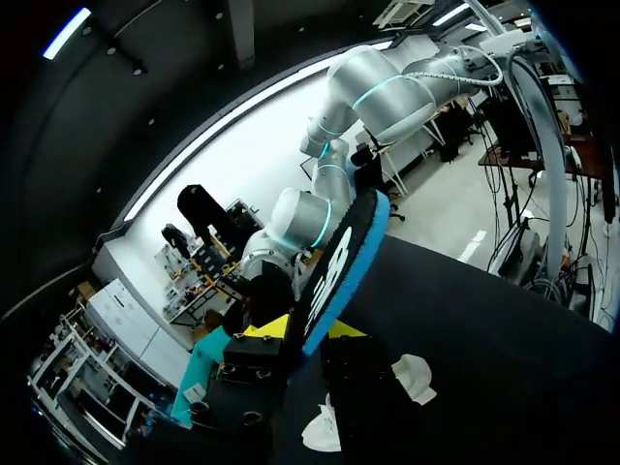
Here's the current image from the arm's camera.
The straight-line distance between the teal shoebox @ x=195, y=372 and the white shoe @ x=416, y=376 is 0.783 m.
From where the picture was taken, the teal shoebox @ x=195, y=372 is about 0.591 m away.
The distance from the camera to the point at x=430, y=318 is 0.392 m.
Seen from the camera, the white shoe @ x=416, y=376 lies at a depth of 0.234 m.
